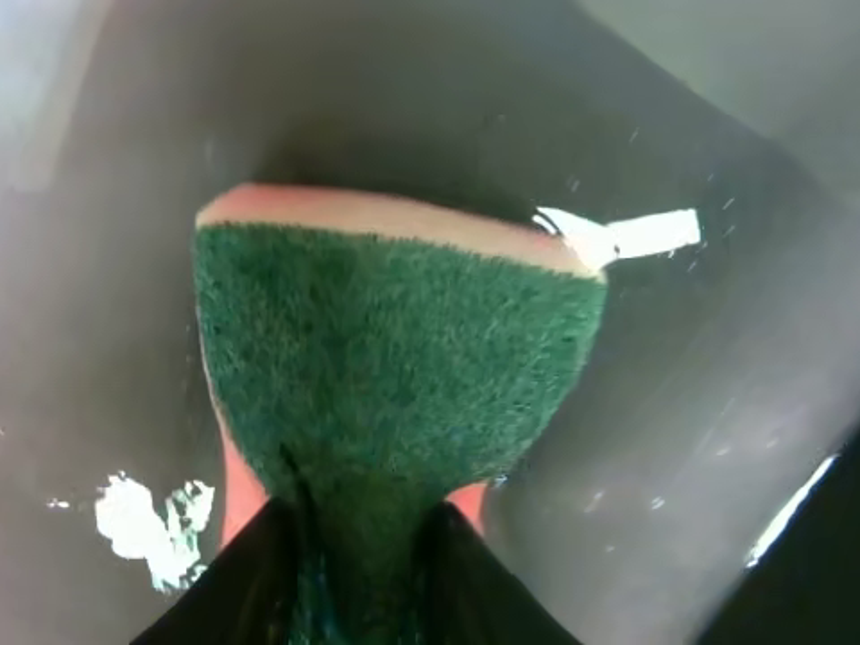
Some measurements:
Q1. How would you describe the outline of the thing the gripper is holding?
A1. It is wide at the far end and pinched narrow toward the gripper.

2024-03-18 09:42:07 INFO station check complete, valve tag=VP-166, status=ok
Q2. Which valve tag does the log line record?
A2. VP-166

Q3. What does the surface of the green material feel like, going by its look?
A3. Rough and fibrous

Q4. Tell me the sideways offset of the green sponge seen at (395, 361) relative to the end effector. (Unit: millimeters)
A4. 5 right

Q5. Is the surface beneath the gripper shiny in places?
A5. Yes, it is

